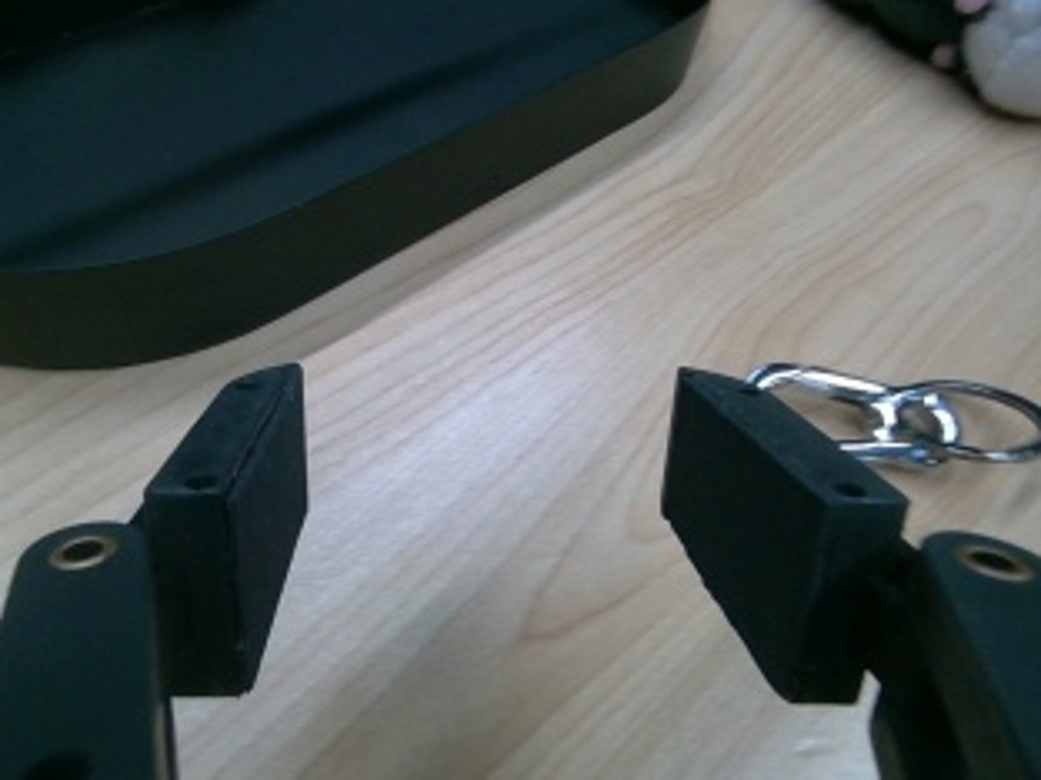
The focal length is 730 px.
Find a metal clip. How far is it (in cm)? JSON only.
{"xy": [915, 428], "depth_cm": 15.5}
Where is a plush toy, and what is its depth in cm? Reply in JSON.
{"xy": [1029, 35], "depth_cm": 22.9}
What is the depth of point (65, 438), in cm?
15.1
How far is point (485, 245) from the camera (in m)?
0.193
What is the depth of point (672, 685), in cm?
12.6
